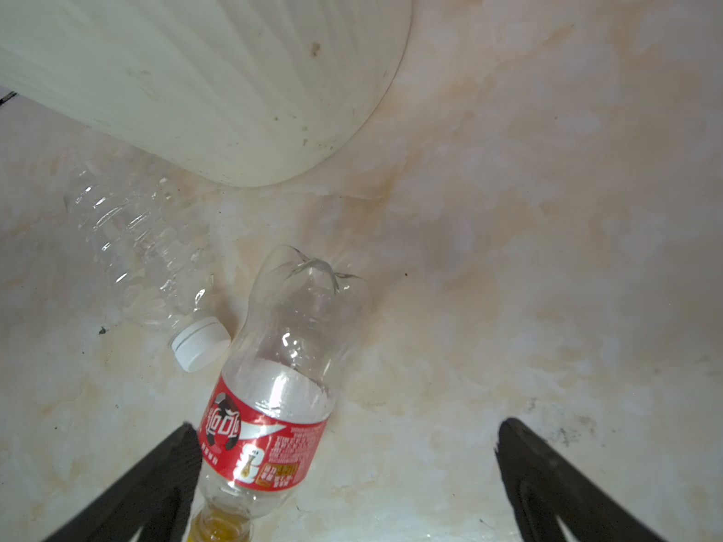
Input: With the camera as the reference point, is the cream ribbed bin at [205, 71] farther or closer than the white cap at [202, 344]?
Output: Closer
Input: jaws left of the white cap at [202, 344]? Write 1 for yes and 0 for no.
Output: 0
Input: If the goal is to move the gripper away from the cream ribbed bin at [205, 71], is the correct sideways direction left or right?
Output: Right
